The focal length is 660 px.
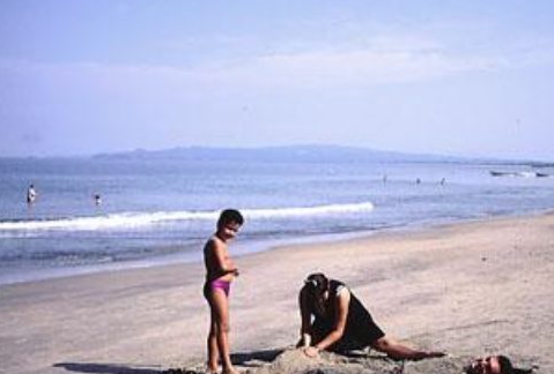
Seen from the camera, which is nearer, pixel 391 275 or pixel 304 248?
pixel 391 275

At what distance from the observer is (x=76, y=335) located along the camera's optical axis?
840cm

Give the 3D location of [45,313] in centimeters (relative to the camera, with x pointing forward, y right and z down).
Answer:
(1000, -347, 190)

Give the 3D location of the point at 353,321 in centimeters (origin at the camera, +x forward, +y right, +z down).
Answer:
(657, 77, 135)

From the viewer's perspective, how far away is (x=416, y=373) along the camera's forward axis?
218 inches

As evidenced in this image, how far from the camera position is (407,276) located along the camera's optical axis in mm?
12007

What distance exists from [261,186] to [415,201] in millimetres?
28932

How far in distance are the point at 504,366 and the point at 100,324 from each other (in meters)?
5.63

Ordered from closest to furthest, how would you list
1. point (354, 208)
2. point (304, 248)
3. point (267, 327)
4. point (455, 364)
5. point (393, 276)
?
point (455, 364) < point (267, 327) < point (393, 276) < point (304, 248) < point (354, 208)

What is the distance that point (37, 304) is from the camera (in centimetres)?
1092

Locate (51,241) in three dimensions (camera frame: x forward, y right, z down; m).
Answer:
(22.97, -7.76, 1.90)

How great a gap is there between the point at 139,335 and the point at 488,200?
1670 inches

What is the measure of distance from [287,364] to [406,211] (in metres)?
32.2

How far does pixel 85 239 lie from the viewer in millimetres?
23778

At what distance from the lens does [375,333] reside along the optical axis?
21.4 feet

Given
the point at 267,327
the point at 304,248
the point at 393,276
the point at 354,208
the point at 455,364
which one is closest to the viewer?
the point at 455,364

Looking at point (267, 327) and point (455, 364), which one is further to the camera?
point (267, 327)

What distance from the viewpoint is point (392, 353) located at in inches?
254

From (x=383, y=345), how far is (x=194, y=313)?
3.72m

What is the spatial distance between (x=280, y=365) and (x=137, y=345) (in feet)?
7.47

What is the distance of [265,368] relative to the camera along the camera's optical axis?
20.0 ft

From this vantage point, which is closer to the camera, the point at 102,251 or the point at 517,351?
the point at 517,351

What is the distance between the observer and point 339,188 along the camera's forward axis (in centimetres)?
7080
